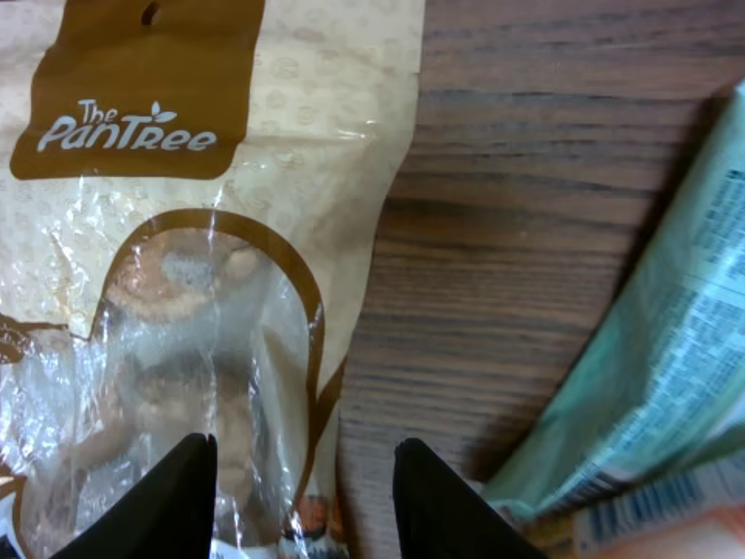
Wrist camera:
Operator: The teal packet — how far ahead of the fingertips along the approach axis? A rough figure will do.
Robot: ~20 mm
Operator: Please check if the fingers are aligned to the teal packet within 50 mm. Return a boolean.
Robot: false
